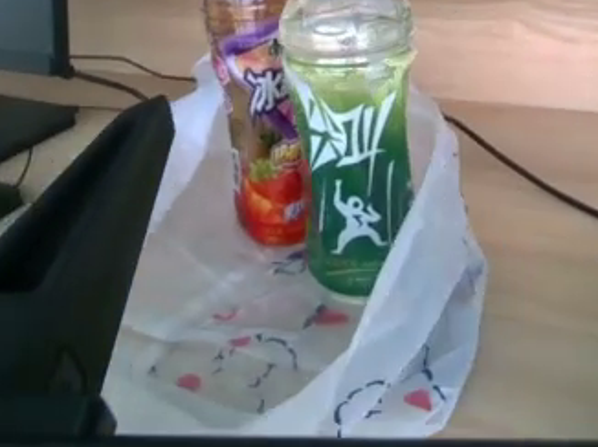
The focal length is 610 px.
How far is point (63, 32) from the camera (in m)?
0.429
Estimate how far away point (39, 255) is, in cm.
8.4
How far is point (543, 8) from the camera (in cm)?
53.2
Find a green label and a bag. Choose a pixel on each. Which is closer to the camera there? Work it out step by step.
Green label: pixel (349, 103), depth ≈ 28.2 cm
Bag: pixel (250, 356), depth ≈ 31.9 cm
Depths: 28.2 < 31.9
Answer: green label
